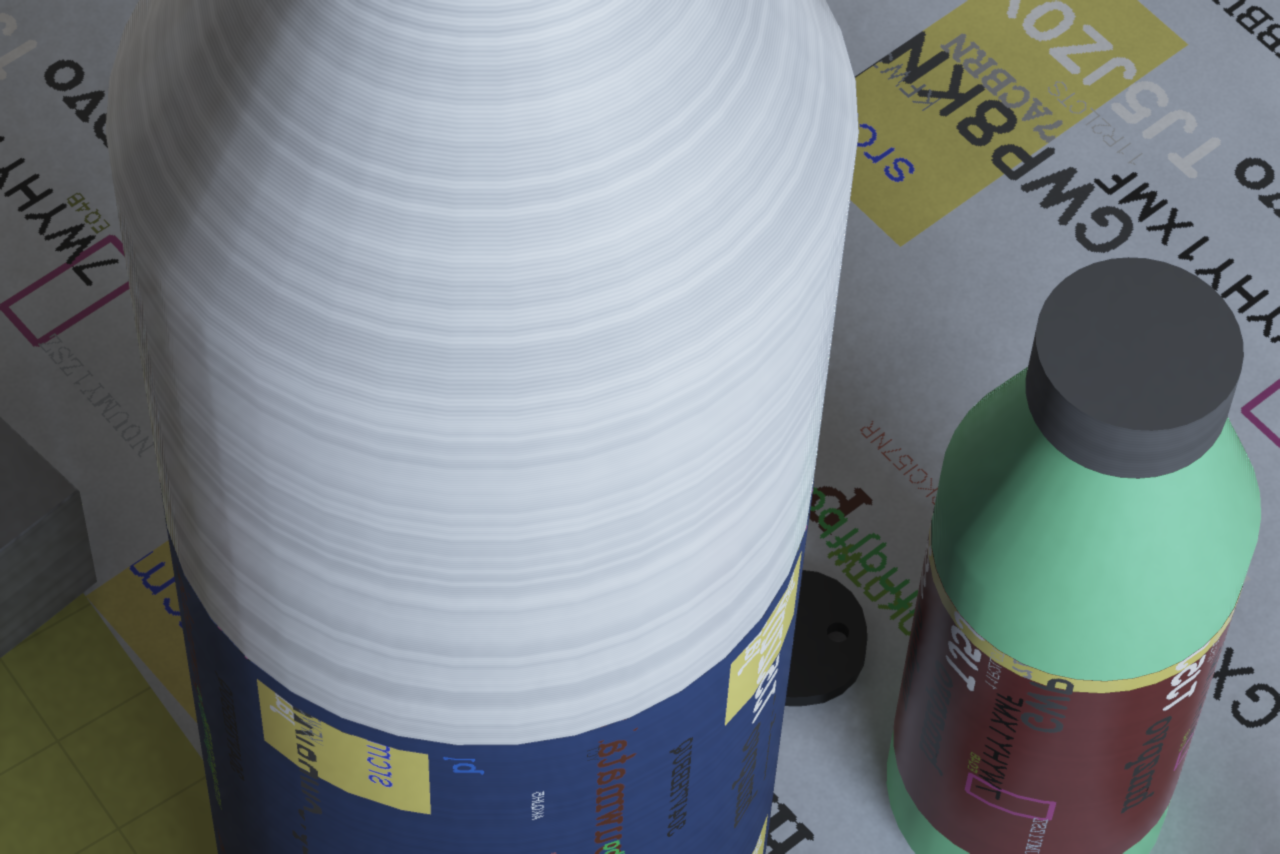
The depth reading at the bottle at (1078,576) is fifty-five centimetres.
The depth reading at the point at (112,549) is sixty-seven centimetres.
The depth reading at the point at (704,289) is forty-one centimetres.
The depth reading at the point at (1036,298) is seventy centimetres.
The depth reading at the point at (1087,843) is sixty-one centimetres.
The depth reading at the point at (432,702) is forty-six centimetres.
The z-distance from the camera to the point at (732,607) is forty-seven centimetres.
